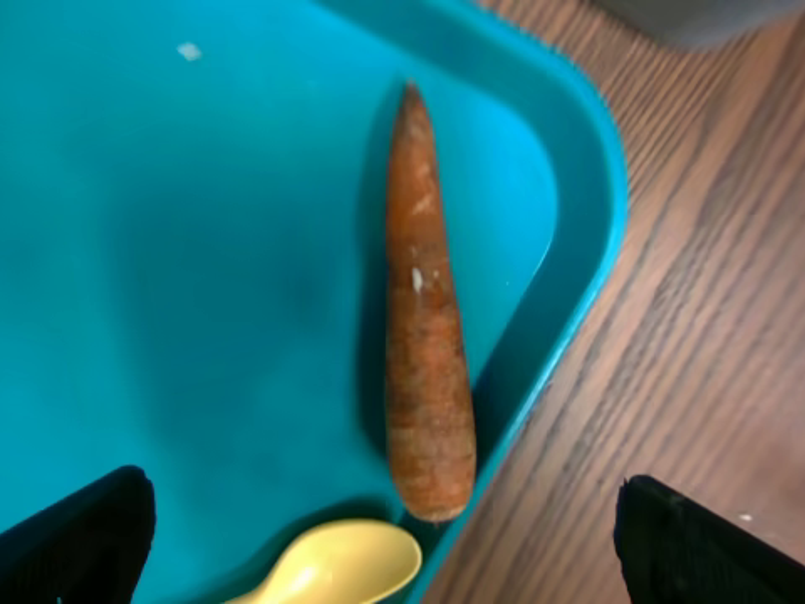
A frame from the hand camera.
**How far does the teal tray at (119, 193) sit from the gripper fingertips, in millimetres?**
Around 115 millimetres to the teal tray at (119, 193).

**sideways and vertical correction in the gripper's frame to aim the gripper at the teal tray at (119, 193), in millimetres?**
It's 75 millimetres left and 33 millimetres up in the gripper's frame.

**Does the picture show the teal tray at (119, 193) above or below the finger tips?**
In the picture, the teal tray at (119, 193) is above the finger tips.

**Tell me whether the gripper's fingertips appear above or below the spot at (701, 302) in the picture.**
In the picture, the gripper's fingertips are below the spot at (701, 302).

